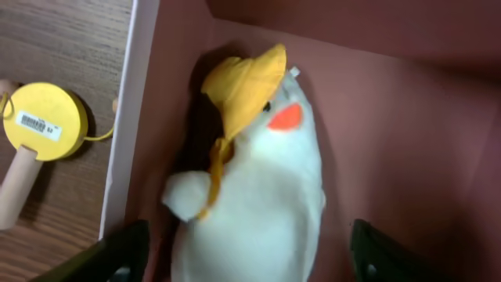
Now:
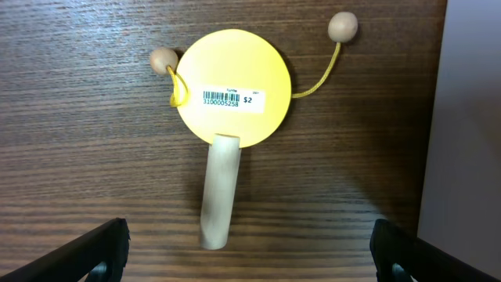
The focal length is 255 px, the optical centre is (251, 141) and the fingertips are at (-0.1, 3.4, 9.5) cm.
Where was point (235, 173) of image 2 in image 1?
[29, 175]
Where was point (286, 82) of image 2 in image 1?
[77, 127]
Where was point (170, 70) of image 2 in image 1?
[4, 95]
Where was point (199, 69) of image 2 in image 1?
[25, 100]
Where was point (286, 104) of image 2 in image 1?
[73, 141]
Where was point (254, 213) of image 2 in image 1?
[48, 215]
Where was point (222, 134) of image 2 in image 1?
[25, 146]
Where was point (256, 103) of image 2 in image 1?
[54, 134]
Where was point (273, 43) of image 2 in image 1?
[86, 102]
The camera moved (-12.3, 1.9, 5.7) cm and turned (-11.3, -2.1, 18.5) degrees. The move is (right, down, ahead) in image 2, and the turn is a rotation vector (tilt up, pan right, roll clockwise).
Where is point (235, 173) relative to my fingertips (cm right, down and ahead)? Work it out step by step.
Same point in image 1: (29, 175)
Lens distortion: small
With the camera's turn undone = (29, 175) rotated by (11.3, 2.1, -18.5) degrees = (64, 188)
Disparity in x = 64 − 235 = -171 px
Pixels from centre = 64 − 251 = -187 px
Depth = (focal length × move right − pixels from centre × move ahead) ÷ disparity = (255 × (-12.3) − (-187) × 5.7) ÷ (-171) = (-3136.5 − (-1065.9)) ÷ (-171) = -2070.6 ÷ (-171) = 12.1 cm
Right of the camera = (x − centre x) × depth ÷ focal length = (235 − 251) × 12.1 ÷ 255 = -0.8 cm
Down from the camera = (y − centre y) × depth ÷ focal length = (173 − 141) × 12.1 ÷ 255 = 1.5 cm
Offset = (right, down, depth) − fingertips = (-0.8, 1.5, 12.1) − (-0.1, 3.4, 9.5) = (-0.7, -1.9, 2.6) cm
Between the fingers? no
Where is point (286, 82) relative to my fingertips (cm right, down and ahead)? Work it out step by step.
Same point in image 1: (77, 127)
Lens distortion: small
With the camera's turn undone = (77, 127) rotated by (11.3, 2.1, -18.5) degrees = (85, 132)
Disparity in x = 85 − 286 = -201 px
Pixels from centre = 85 − 251 = -166 px
Depth = (focal length × move right − pixels from centre × move ahead) ÷ disparity = (255 × (-12.3) − (-166) × 5.7) ÷ (-201) = (-3136.5 − (-946.2)) ÷ (-201) = -2190.3 ÷ (-201) = 10.9 cm
Right of the camera = (x − centre x) × depth ÷ focal length = (286 − 251) × 10.9 ÷ 255 = 1.5 cm
Down from the camera = (y − centre y) × depth ÷ focal length = (82 − 141) × 10.9 ÷ 255 = -2.5 cm
Offset = (right, down, depth) − fingertips = (1.5, -2.5, 10.9) − (-0.1, 3.4, 9.5) = (1.6, -5.9, 1.4) cm
Between the fingers? no
